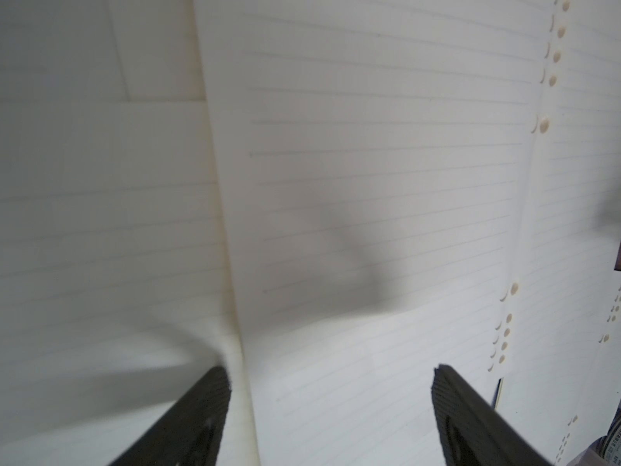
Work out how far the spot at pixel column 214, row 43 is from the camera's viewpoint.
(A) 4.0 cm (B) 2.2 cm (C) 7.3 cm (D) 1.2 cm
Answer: C
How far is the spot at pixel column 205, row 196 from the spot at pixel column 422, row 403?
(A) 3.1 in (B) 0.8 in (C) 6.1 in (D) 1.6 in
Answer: C
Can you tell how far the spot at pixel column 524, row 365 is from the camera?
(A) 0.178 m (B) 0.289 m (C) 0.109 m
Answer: A
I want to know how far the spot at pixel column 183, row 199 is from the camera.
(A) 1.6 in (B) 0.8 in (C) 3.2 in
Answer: C
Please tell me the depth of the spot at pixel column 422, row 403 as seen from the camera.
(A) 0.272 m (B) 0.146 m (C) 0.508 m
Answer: B
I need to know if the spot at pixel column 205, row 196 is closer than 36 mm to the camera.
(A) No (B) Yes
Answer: A
